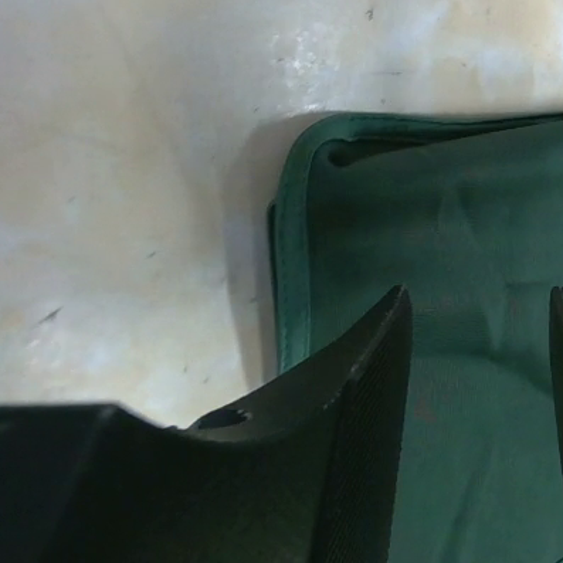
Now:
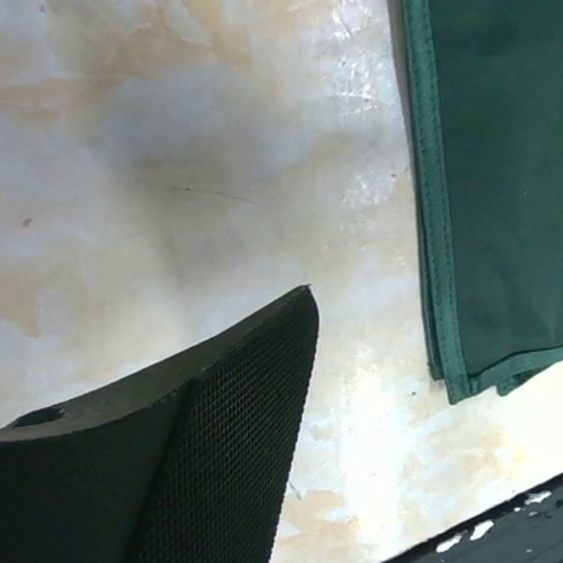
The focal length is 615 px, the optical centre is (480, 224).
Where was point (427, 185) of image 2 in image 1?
out of view
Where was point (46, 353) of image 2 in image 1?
out of view
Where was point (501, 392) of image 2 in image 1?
out of view
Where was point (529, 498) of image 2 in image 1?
out of view
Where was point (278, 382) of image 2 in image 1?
on the gripper
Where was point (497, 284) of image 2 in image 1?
out of view
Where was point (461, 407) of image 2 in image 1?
out of view
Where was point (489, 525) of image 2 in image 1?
out of view
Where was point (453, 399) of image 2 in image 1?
out of view
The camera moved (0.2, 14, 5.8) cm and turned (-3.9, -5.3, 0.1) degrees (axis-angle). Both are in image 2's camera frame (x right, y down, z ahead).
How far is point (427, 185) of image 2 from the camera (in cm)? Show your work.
In image 1: out of view, so can't triangulate
Estimated depth ≈ 18.7 cm
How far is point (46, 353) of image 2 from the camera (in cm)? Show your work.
In image 1: out of view, so can't triangulate
Estimated depth ≈ 14.5 cm
